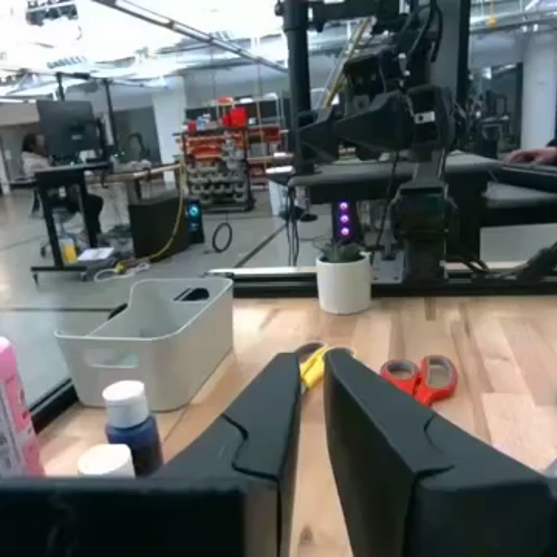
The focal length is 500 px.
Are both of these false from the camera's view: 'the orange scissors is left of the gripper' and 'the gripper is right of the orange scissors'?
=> Yes
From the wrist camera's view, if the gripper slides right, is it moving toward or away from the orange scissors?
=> Toward
